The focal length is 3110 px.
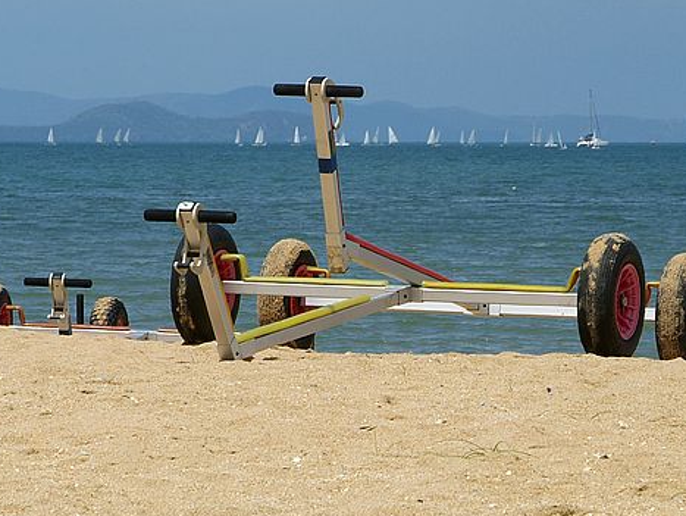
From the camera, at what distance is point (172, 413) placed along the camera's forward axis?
1535 cm

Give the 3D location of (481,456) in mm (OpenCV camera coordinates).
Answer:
(596, 856, 13440)

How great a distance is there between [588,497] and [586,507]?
0.29 meters

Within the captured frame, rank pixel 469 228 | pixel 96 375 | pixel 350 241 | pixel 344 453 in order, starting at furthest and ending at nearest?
pixel 469 228
pixel 350 241
pixel 96 375
pixel 344 453

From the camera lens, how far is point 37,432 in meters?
14.5

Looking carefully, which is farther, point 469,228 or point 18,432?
point 469,228

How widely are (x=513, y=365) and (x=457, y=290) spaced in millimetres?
3356

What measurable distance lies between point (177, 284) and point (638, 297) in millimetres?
3090

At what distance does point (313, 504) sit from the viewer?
12.0 m

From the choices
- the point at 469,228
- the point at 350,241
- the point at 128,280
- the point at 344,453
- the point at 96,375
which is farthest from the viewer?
the point at 469,228

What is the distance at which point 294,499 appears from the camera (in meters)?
12.2

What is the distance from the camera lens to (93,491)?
489 inches

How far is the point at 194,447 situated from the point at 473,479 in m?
1.77

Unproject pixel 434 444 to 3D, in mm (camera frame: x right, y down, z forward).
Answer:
(408, 836, 13957)

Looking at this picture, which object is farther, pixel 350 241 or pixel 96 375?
pixel 350 241

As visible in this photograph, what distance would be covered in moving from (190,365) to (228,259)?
2.71 metres

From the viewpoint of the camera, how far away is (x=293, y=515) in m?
11.7

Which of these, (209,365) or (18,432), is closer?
(18,432)

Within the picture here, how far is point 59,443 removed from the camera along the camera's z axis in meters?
14.1

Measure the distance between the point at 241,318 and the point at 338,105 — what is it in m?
12.4

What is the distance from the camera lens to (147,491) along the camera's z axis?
12443 millimetres

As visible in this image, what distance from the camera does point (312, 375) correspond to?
17.4m

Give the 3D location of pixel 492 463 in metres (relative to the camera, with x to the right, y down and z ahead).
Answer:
(0.63, 0.87, 13.19)
